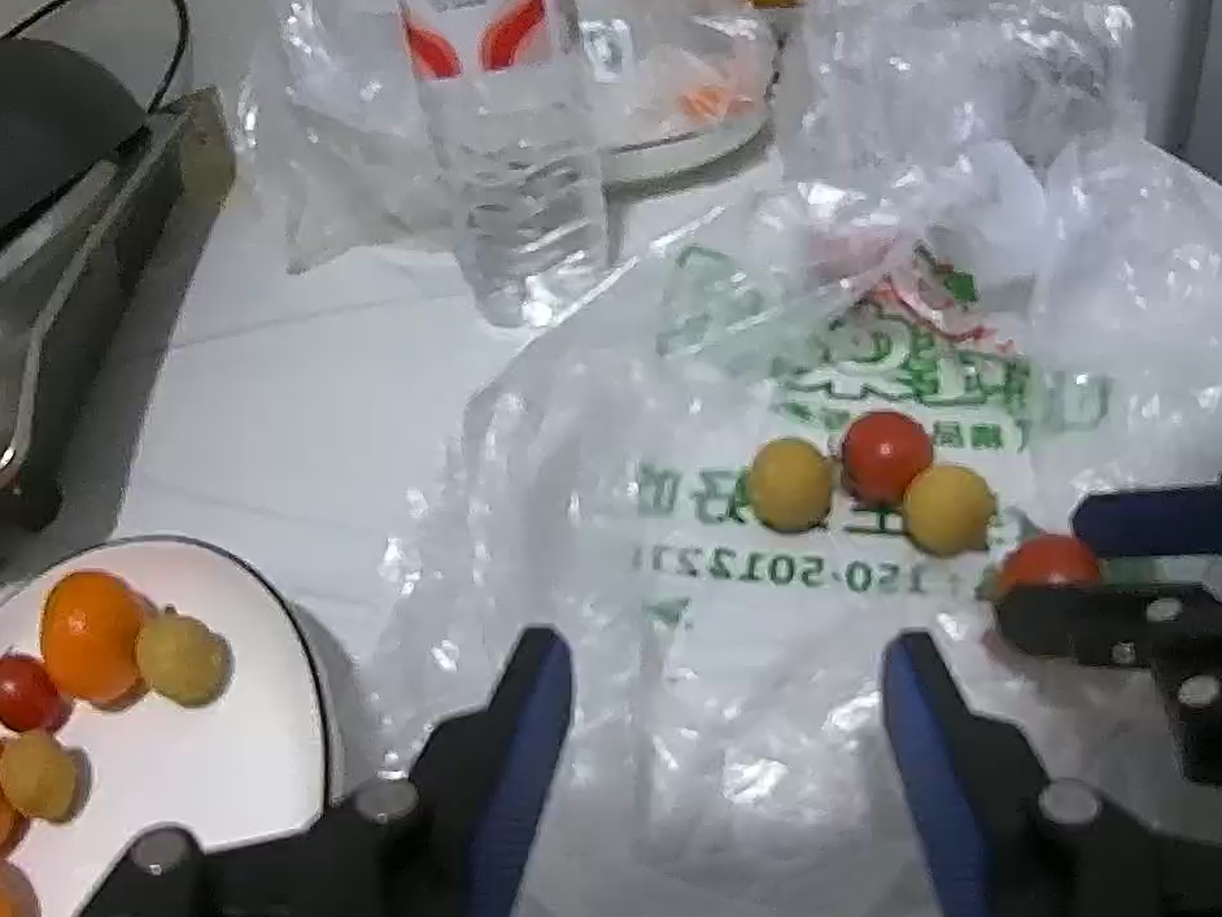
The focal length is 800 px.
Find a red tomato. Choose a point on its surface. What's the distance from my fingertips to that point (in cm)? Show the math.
Where the fingertips would meet: pixel (719, 659), depth ≈ 13.1 cm
Red tomato: pixel (887, 449), depth ≈ 22.4 cm
Ahead = object depth - fingertip depth = 22.4 - 13.1 = 9.3 cm
Right of the fingertips ≈ 4.8 cm
Down from the fingertips ≈ -3.6 cm
Total distance = sqrt(ahead^2 + right^2 + down^2) = sqrt(9.3^2 + 4.8^2 + (-3.6)^2) = 11.1 cm
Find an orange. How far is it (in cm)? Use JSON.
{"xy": [94, 619], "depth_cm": 16.6}
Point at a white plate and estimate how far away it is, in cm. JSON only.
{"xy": [239, 771], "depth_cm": 16.7}
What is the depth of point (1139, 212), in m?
0.277
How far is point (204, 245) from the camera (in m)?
0.419
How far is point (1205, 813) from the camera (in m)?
0.154
